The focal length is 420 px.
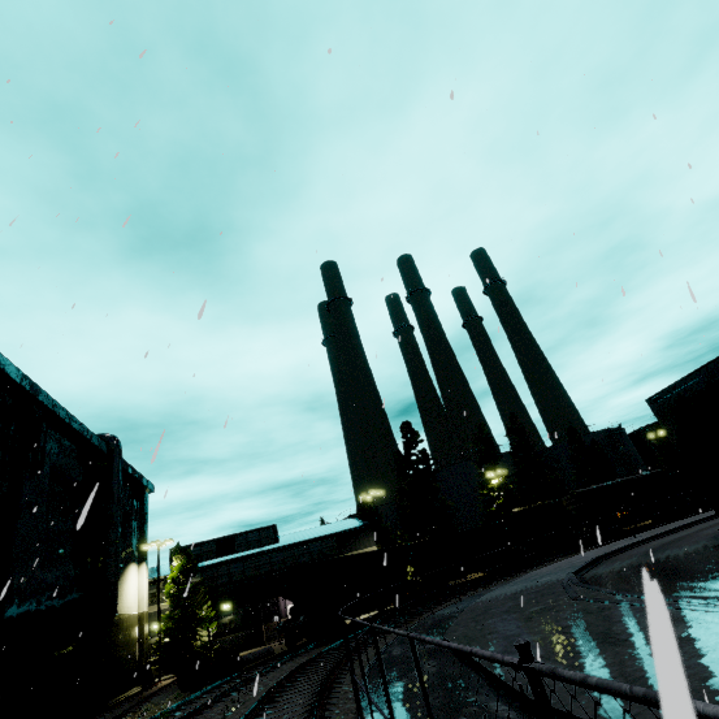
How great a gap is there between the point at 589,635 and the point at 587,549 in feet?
107

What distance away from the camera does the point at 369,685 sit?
40.6 feet

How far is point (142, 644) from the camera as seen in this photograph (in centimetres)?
3410

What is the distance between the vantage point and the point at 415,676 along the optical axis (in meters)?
11.9

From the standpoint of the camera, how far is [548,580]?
23685 millimetres

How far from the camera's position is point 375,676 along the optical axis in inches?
525

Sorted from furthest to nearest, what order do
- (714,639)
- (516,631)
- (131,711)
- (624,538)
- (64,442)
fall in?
(624,538), (64,442), (131,711), (516,631), (714,639)

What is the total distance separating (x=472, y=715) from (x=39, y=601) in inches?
934

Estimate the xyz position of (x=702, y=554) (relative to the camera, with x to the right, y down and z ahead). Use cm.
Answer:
(1580, 897, 1906)

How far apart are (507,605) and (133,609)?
30674mm

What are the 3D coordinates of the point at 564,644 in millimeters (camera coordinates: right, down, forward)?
(4977, 6884, 10099)

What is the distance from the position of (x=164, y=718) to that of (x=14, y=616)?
912 centimetres

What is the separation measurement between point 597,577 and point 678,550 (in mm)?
5519

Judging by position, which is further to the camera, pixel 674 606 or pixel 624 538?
pixel 624 538

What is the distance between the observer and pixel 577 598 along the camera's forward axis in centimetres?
1528

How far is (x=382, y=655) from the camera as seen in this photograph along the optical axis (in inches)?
648

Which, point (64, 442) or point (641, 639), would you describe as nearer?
point (641, 639)

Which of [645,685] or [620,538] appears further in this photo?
[620,538]

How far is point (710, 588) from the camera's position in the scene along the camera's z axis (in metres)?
12.6

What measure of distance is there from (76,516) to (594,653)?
96.7 feet

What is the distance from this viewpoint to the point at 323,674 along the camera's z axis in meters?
15.5

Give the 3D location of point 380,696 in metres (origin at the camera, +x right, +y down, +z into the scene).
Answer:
(0.56, 8.78, 10.97)

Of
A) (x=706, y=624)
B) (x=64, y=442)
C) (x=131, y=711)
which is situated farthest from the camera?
(x=64, y=442)
